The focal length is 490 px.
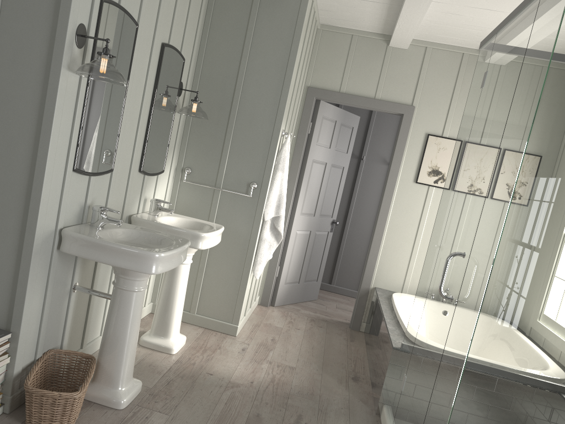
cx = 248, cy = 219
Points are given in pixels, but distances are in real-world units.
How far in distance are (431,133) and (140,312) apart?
3208 mm

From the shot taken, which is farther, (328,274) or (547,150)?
(328,274)

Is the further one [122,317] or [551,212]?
[122,317]

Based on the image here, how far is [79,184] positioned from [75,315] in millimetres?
795

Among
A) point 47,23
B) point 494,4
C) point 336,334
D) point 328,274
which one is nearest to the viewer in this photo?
point 47,23

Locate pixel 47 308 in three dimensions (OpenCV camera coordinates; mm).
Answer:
(-1013, 446, 2455)

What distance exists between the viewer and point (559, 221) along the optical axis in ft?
5.69

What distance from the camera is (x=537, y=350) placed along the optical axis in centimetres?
178

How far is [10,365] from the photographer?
7.56 ft

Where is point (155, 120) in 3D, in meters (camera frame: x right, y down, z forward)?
(-0.61, -0.66, 3.23)

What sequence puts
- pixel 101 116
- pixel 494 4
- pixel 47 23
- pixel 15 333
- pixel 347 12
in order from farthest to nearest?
pixel 347 12 → pixel 494 4 → pixel 101 116 → pixel 15 333 → pixel 47 23

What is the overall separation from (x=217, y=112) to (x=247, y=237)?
101 cm

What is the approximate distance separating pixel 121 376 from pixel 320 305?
314cm

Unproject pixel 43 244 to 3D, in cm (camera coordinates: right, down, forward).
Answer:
(-97, 12, 231)

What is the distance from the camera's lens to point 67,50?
213 cm

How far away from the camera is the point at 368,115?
19.1 ft

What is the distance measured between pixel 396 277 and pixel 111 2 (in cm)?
349

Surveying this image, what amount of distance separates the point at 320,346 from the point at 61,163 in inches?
107

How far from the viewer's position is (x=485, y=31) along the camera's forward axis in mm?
3859

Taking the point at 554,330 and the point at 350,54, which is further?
the point at 350,54

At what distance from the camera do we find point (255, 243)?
12.6 ft

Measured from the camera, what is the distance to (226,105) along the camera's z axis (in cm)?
380

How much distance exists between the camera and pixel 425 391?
228 cm
